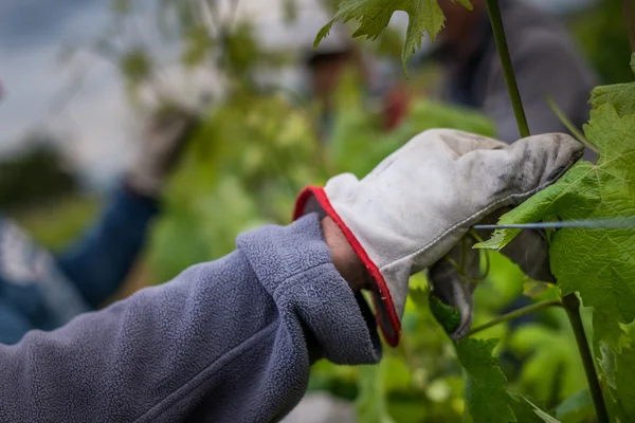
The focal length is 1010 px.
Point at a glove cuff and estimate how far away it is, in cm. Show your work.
Pixel: (380, 288)
Edges: (308, 186), (399, 334)
Size in the image = √((399 - 308)² + (334 - 186)²) = 174 px
Actual size ≈ 13.0 cm
Depth = focal length × actual size / size in the image = 1010 × 13.0 / 174 = 75.5 cm
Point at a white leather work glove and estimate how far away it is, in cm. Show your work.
Pixel: (432, 207)
Edges: (354, 250), (567, 135)
Size in the image = √((567 - 354)² + (250 - 135)²) = 242 px
Actual size ≈ 17.3 cm
Depth = focal length × actual size / size in the image = 1010 × 17.3 / 242 = 72.2 cm
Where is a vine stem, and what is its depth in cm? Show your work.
Pixel: (515, 314)
Edges: (465, 336), (559, 299)
Size in the image = √((559 - 465)² + (336 - 299)²) = 101 px
Actual size ≈ 7.5 cm
Depth = focal length × actual size / size in the image = 1010 × 7.5 / 101 = 75.0 cm
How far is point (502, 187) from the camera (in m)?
0.704
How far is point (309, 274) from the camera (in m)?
0.709
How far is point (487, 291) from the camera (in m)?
1.045
